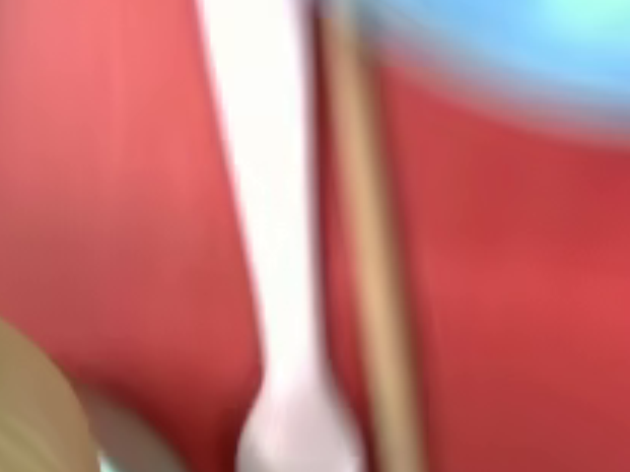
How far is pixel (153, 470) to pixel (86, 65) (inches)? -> ~4 in
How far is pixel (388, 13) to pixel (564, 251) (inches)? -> ~2 in
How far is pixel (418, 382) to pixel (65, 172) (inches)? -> ~4 in
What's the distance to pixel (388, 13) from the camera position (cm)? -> ~19 cm
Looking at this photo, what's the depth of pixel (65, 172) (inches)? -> ~9 in
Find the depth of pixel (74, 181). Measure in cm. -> ~22 cm
